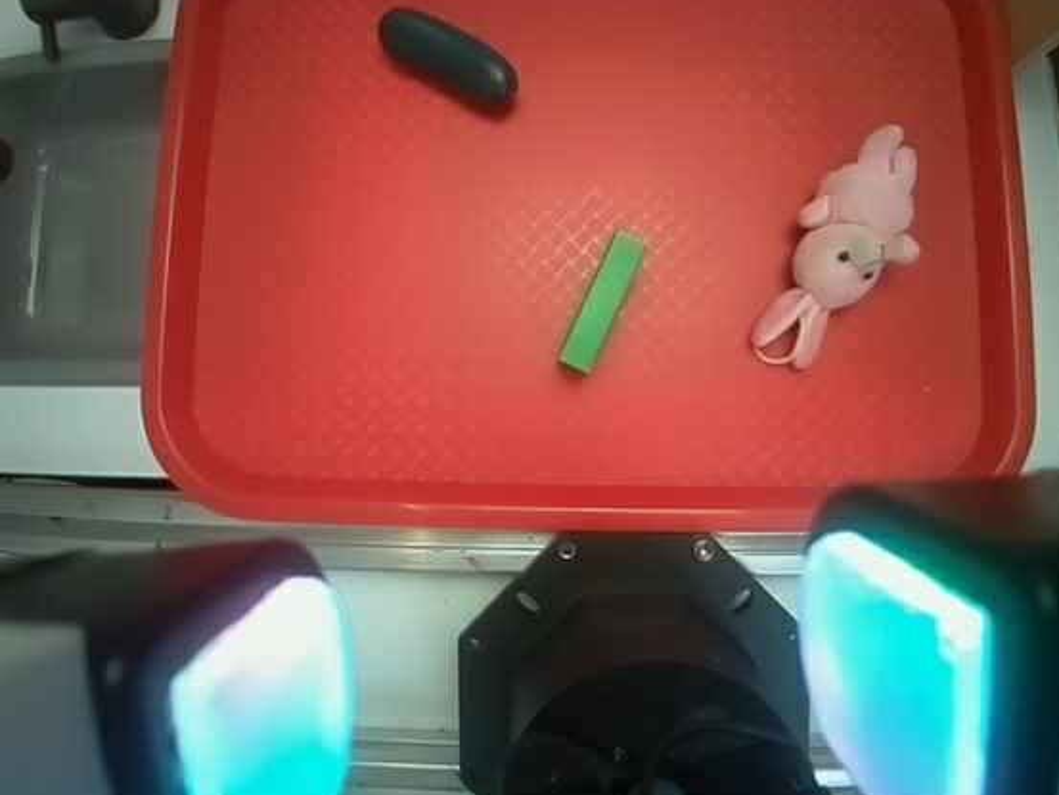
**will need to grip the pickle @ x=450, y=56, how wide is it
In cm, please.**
2.6 cm

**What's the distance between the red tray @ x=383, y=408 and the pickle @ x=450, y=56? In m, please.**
0.165 m

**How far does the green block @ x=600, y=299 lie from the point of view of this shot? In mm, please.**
274 mm

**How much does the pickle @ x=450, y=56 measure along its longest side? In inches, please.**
2.8 in

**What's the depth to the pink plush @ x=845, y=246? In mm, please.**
278 mm

